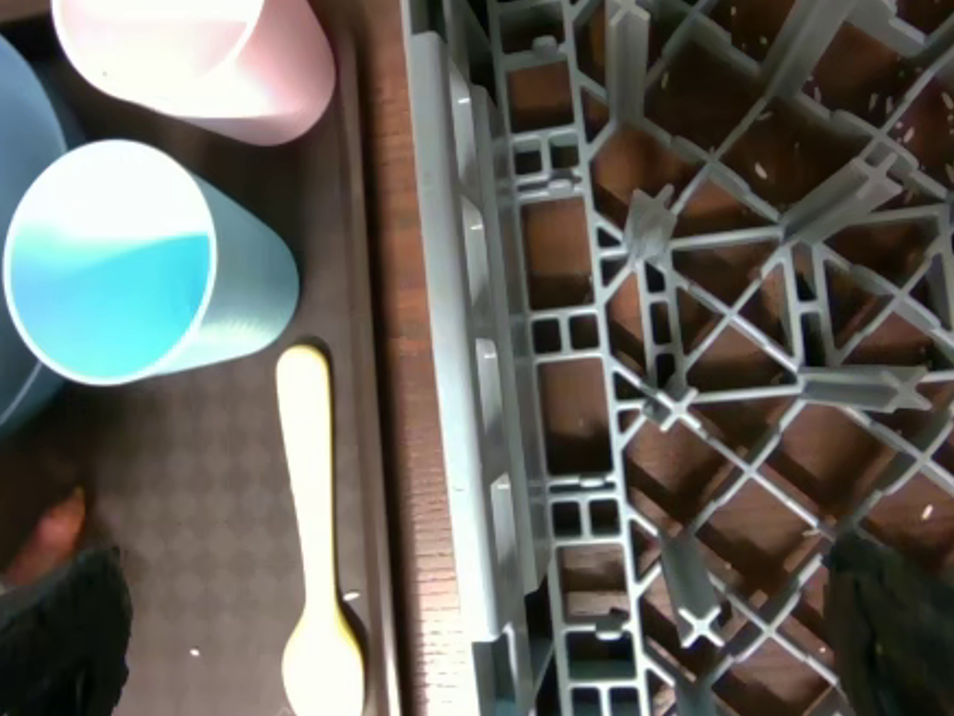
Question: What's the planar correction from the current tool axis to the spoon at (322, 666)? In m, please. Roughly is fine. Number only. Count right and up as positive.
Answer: [-0.06, -0.16]

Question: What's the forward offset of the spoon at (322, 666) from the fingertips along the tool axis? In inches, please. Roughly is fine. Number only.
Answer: 5

